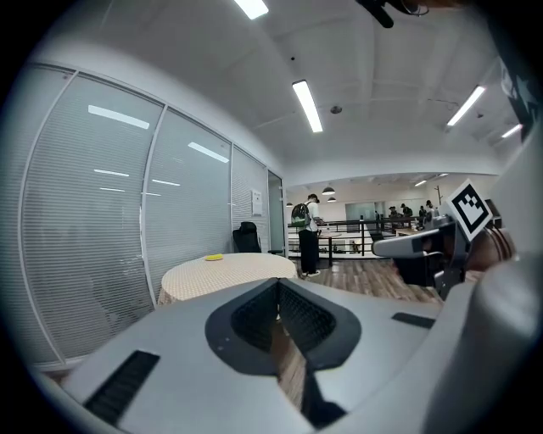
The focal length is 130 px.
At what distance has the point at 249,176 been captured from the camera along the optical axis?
7.321 ft

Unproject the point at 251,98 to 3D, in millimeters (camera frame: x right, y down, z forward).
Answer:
(-426, -2361, 2028)

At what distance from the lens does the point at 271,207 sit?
308.5 centimetres

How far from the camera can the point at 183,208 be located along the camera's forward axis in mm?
1186

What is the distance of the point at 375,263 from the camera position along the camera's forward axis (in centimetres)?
236.8

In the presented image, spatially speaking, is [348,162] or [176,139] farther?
[348,162]

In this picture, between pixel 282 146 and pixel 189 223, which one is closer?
pixel 189 223

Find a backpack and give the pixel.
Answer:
[300,214]

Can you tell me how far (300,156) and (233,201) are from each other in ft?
8.868

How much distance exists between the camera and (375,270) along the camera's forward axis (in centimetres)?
199.2

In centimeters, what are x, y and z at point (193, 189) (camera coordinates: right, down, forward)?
(-89.0, -29.8, 130.0)

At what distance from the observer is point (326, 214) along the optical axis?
483.2cm

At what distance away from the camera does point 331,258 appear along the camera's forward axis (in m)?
2.731

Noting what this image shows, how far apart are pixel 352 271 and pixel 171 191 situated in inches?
122.89

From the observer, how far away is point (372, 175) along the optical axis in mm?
2645

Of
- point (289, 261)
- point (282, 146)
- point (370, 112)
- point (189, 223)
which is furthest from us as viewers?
point (282, 146)

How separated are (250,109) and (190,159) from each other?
204.6 cm

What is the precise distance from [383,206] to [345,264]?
3.132m
